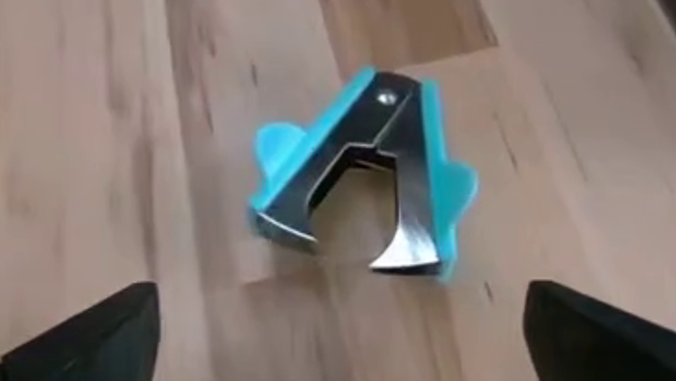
<question>Work out how far the surface at [636, 97] is from the surface at [660, 172]. (Unit: cm)</question>
<answer>2.2cm</answer>
<question>Is the surface at [21, 330] nearer to the point the photo was taken from than the surface at [501, 73]? Reply YES or NO.</question>
<answer>YES</answer>
<question>What's the depth to the surface at [566, 180], in cm?</question>
<answer>15.0cm</answer>
